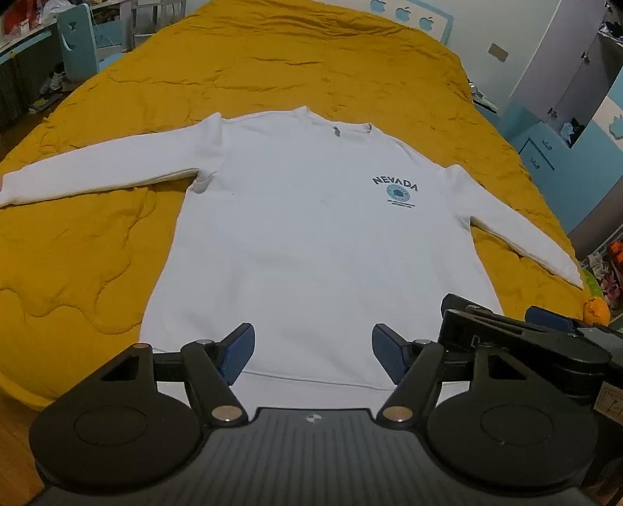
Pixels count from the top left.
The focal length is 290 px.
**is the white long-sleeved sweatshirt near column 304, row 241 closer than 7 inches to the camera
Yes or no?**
No.

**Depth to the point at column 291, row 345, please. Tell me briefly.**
The depth is 12.1 inches.

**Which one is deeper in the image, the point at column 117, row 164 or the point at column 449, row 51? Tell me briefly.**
Looks like the point at column 449, row 51.

